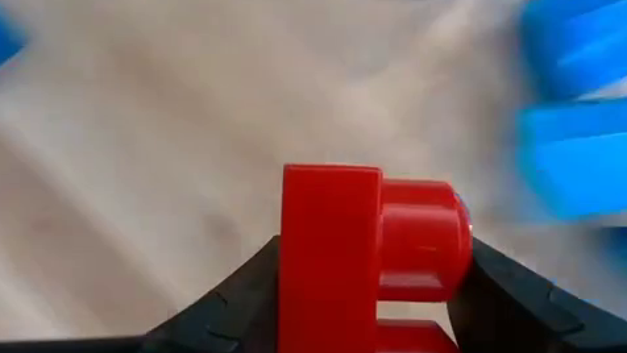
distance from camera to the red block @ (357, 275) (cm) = 8
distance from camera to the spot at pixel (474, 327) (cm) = 8
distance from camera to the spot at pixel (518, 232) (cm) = 25
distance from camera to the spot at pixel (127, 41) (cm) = 23
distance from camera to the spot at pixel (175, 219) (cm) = 23
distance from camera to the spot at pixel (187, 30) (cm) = 24
